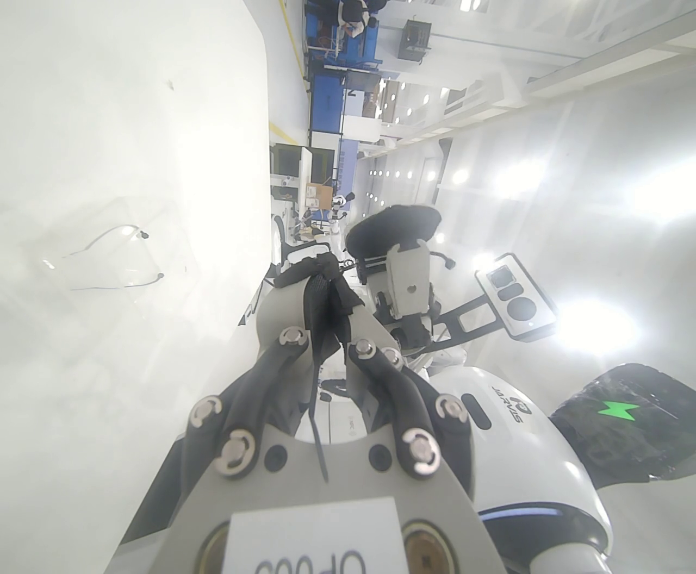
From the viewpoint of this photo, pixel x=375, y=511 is 5 cm away.
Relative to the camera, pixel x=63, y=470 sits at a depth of 18 cm.
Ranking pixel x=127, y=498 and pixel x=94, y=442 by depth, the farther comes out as pixel x=127, y=498.
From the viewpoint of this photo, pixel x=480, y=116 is 455 cm away.
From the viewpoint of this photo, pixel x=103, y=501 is 22 cm away.
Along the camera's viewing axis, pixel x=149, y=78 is 24 cm out.
